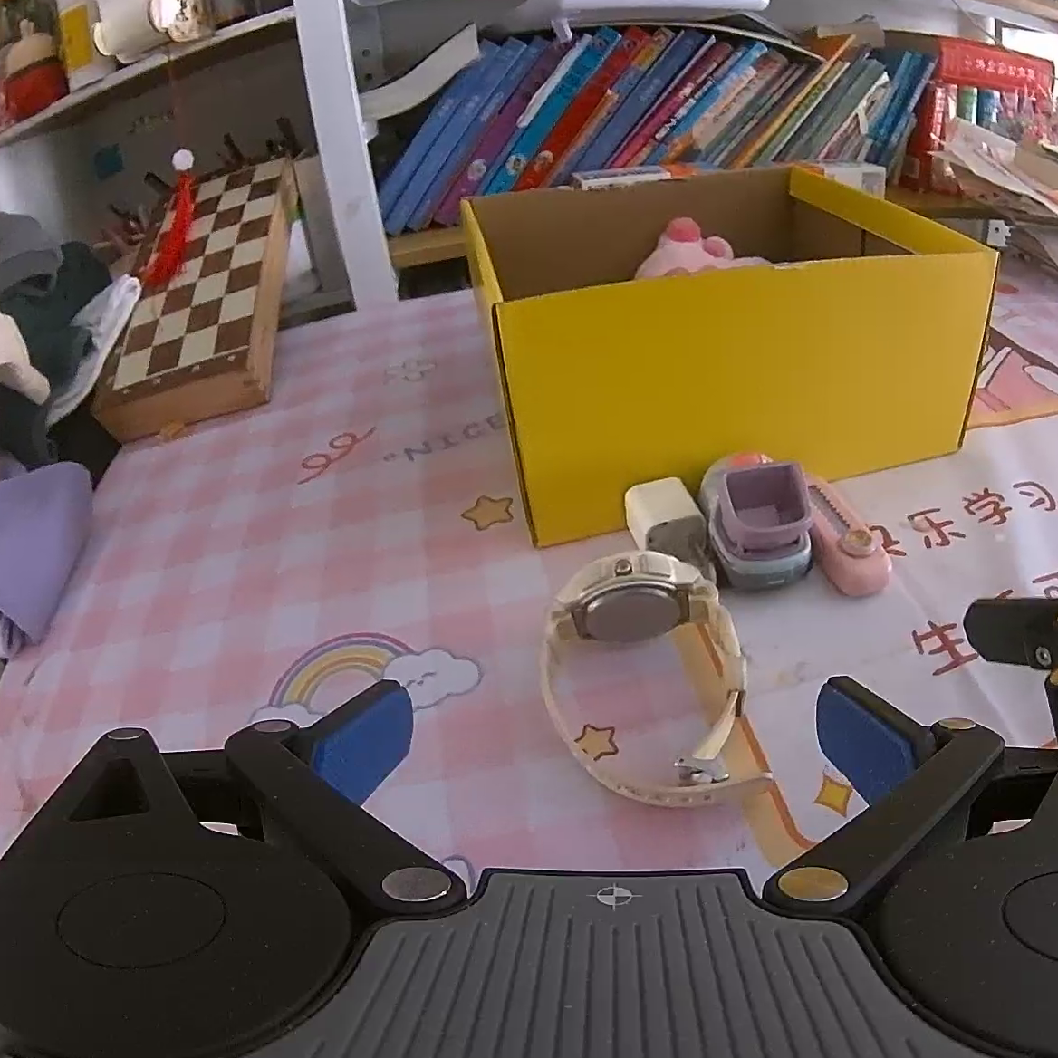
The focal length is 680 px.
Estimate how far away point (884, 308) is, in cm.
27.1
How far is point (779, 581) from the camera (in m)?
0.267
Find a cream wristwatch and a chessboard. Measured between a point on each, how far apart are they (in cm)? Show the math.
Cream wristwatch: at (632, 594), depth ≈ 23.1 cm
Chessboard: at (195, 353), depth ≈ 41.1 cm
Offset in the image plane ≈ 34.5 cm
Depth offset = 41.1 - 23.1 = 18.0 cm
Straight-line distance = sqrt(offset in the image plane^2 + depth offset^2) = sqrt(34.5^2 + 18.0^2) = 38.9 cm
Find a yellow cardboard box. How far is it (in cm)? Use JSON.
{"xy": [839, 357], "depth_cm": 28.2}
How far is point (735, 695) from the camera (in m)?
0.224
